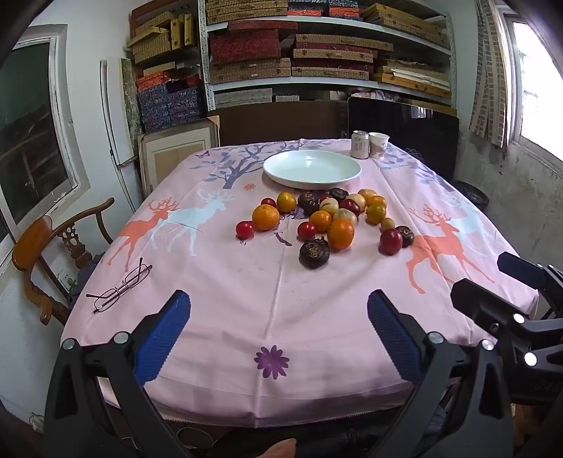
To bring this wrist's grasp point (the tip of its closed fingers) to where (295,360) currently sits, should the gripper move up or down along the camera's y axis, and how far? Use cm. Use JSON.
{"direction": "down", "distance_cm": 9.3}

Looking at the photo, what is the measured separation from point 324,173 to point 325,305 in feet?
1.309

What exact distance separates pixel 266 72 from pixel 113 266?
135.5 cm

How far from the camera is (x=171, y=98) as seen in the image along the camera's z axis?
122.5 cm

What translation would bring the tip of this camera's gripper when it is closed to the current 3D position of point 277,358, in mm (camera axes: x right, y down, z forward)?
(0, 92, 61)

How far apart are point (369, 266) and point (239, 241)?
210 millimetres

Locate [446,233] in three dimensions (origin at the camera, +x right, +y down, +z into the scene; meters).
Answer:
(0.329, 0.002, 0.328)

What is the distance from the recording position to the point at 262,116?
1.267 m

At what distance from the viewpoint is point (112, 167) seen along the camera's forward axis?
3.583ft

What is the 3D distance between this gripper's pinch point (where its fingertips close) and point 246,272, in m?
0.173

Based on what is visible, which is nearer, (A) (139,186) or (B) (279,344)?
(B) (279,344)

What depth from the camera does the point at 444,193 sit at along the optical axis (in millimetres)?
438

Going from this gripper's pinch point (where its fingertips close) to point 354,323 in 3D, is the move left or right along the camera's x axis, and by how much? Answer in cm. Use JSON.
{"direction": "right", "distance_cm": 8.6}

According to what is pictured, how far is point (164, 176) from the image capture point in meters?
1.371

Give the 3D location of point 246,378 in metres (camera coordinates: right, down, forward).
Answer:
(-0.030, 0.141, 0.174)

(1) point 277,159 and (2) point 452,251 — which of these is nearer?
(2) point 452,251

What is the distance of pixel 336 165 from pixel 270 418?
0.597 meters

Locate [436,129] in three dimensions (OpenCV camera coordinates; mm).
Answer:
(1175, -756, 1144)

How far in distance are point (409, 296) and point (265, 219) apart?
25.2 centimetres

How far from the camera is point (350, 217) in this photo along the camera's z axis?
13.34 inches

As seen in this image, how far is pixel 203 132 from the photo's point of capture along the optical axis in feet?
4.157

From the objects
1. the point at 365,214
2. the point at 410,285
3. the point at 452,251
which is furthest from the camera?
the point at 365,214

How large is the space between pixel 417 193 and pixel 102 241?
1.570m

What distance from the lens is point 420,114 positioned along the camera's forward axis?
1.100 m

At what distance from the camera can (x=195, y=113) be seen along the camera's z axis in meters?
1.309

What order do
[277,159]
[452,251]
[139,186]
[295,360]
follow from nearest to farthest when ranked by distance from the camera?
[295,360], [452,251], [277,159], [139,186]
